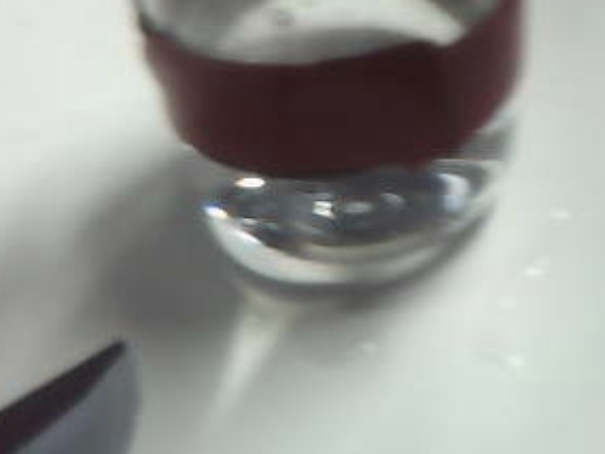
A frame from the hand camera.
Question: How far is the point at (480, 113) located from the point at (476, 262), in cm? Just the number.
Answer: 3.1

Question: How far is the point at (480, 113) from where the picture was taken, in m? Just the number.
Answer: 0.159

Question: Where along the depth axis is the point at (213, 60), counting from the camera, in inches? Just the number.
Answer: 5.6

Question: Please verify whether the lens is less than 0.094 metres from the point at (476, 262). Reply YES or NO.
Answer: NO

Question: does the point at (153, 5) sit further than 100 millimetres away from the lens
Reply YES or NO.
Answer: YES

